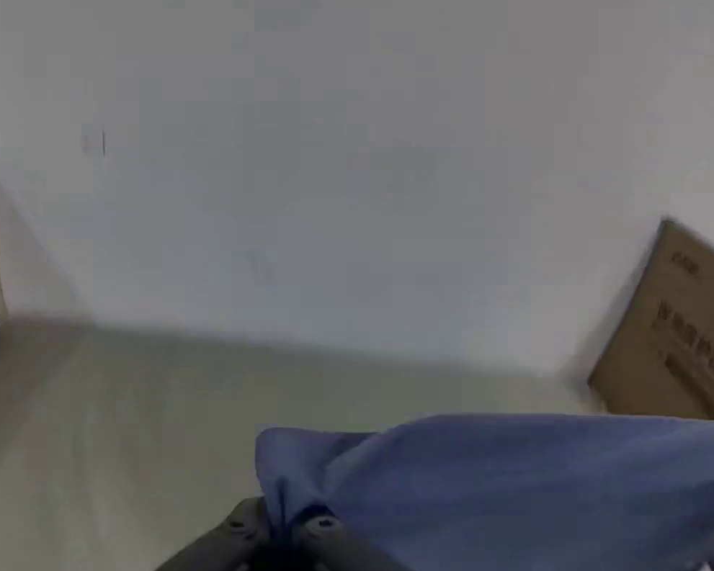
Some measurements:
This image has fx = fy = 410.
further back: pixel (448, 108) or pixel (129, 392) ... pixel (448, 108)
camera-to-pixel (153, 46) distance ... 554 mm
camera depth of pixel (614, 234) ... 846 mm
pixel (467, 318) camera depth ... 884 mm
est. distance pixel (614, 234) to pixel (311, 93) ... 723 mm
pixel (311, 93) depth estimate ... 639 mm
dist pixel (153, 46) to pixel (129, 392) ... 589 mm
